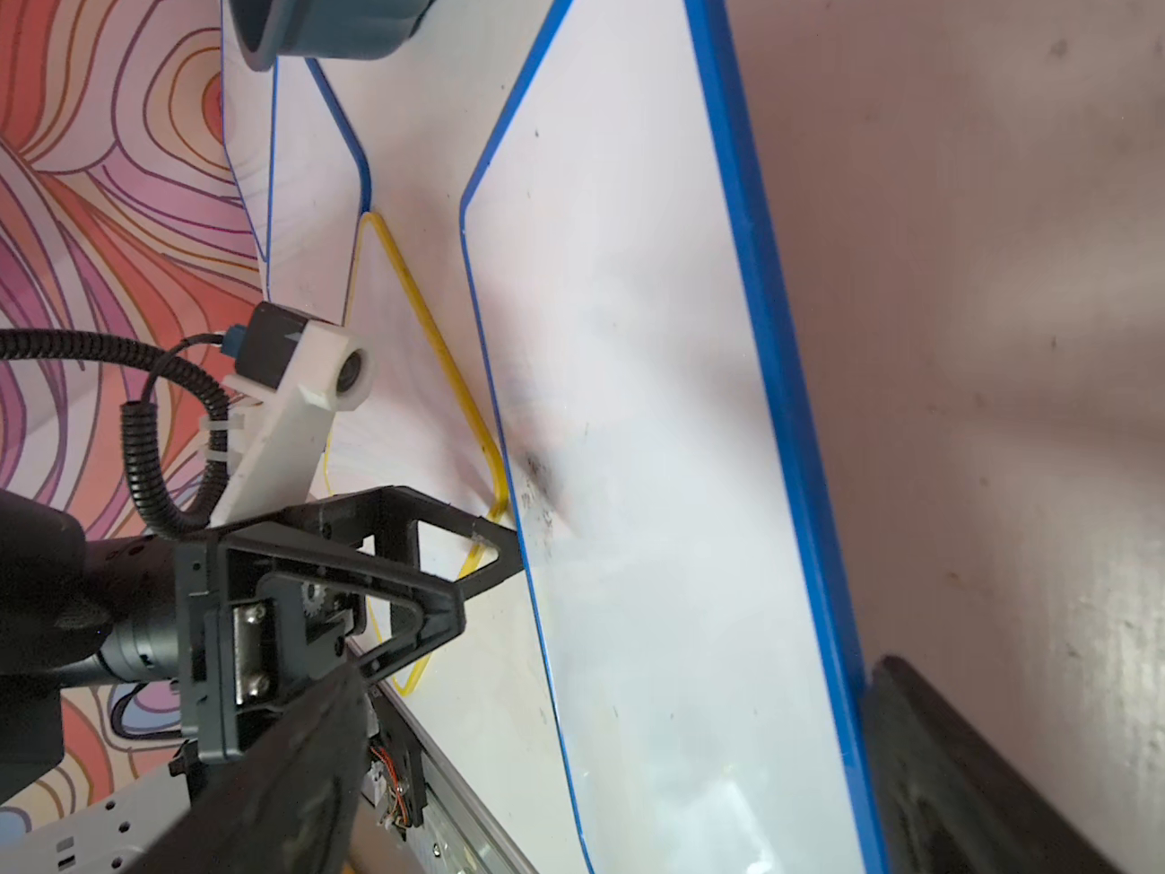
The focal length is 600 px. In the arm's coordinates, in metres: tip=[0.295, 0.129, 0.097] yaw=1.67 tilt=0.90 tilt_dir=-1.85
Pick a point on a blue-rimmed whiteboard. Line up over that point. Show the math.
Blue-rimmed whiteboard: at (652, 411)
Going straight down, the gripper lands at: (897, 530)
Offset right in the image ≈ -0.043 m
Offset up in the image ≈ 0.027 m
Image right, in the arm's axes = (cos(yaw), sin(yaw)) = (cos(1.67), sin(1.67)) = (-0.099, 0.995)
Image up, in the arm's axes = (-sin(yaw), cos(yaw)) = (-0.995, -0.099)
Move = offset right × image right + offset up × image up = -0.043 × (-0.099, 0.995) + 0.027 × (-0.995, -0.099) = (-0.023, -0.045) m
Target = tip + move = (0.295, 0.129) + (-0.023, -0.045) = (0.272, 0.084) m
Distance to move = √((-0.023)² + (-0.045)²) = 0.051 m
Lined up before the move (within 0.02 m)? 0.051 ≥ 0.02, so no
